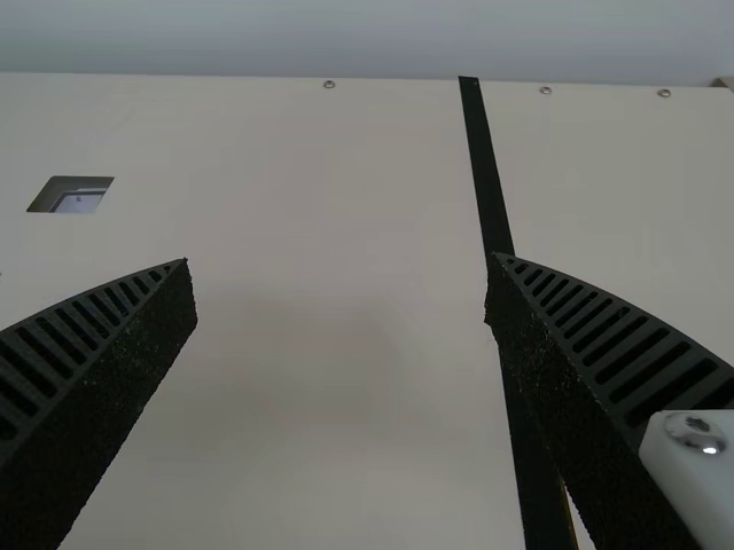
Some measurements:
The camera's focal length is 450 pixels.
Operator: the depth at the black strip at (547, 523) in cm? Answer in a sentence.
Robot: That's 24.4 centimeters.
